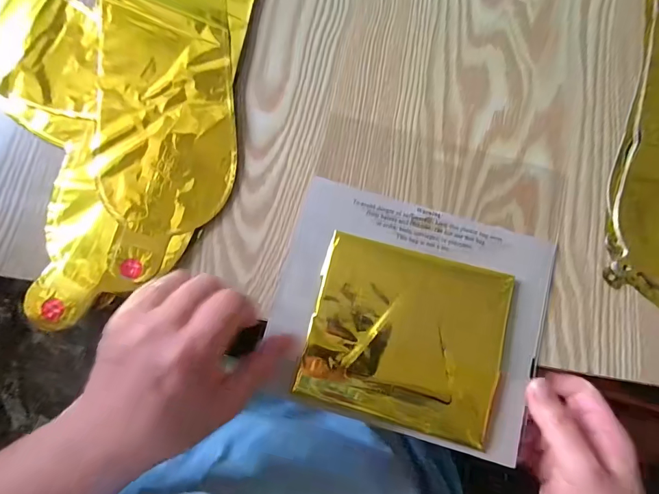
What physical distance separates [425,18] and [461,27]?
1.23 inches

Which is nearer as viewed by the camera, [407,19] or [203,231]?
[203,231]

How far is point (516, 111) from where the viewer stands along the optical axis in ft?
1.053

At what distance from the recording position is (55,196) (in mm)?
297

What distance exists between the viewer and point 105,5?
1.051ft

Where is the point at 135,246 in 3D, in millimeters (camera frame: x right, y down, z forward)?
(-142, 0, 289)

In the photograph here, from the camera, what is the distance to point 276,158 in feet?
1.024

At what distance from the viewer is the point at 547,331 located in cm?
28.9

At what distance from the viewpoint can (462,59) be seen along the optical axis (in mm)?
327

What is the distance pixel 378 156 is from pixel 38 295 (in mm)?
267

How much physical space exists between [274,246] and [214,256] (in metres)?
0.046

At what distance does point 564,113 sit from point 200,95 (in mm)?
293

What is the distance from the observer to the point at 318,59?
32.7 centimetres

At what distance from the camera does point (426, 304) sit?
288mm

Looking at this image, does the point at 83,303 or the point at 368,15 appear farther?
the point at 368,15

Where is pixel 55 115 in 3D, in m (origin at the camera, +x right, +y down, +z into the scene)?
(-0.215, -0.103, 0.309)

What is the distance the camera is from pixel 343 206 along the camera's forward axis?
299 mm

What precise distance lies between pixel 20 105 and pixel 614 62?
1.587ft

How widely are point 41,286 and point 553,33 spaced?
44.9 centimetres

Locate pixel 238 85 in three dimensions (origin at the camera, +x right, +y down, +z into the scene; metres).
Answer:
(-0.073, -0.130, 0.317)

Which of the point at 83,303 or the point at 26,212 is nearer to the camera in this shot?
the point at 83,303
